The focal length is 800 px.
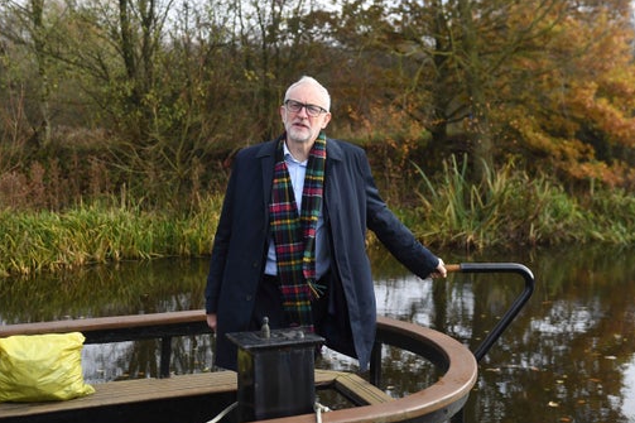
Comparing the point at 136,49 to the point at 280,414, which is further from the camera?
the point at 136,49

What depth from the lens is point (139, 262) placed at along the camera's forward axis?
38.8 ft

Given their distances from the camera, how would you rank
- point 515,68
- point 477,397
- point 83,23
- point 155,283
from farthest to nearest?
point 515,68
point 83,23
point 155,283
point 477,397

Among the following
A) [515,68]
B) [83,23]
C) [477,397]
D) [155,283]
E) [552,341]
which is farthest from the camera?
[515,68]

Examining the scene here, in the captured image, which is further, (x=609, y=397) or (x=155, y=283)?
(x=155, y=283)

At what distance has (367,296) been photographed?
348cm

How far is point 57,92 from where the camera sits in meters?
14.5

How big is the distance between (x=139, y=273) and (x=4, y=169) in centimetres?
312

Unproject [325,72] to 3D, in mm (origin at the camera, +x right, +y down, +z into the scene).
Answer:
(153, -2811, 16000)

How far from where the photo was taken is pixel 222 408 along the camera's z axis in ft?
13.4

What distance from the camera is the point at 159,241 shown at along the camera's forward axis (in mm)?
12331

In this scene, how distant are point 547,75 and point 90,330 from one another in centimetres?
1383

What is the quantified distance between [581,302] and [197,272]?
5087mm

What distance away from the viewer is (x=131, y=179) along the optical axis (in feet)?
44.7

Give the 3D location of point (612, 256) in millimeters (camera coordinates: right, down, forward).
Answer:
(5004, 765, 13630)

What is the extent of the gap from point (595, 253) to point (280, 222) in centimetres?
1175

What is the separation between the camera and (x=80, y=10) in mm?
13866

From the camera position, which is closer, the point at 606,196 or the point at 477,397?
the point at 477,397

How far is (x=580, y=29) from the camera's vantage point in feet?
52.9

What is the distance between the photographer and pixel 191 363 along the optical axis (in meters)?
6.74

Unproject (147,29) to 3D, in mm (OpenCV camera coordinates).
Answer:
(-3044, -3246, 14021)

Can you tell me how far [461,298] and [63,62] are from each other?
8252 mm

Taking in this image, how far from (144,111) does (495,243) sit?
258 inches
